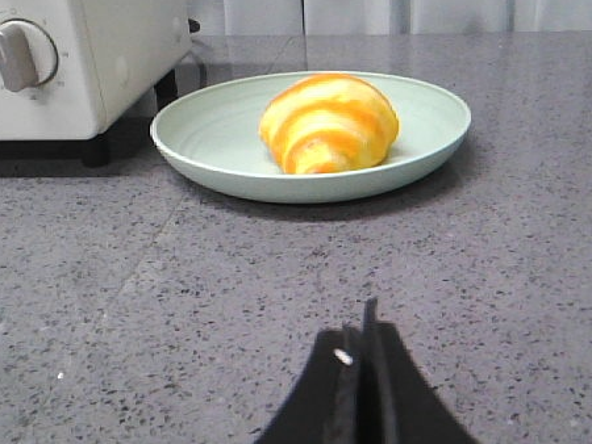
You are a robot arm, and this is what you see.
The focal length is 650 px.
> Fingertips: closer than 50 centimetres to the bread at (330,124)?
Yes.
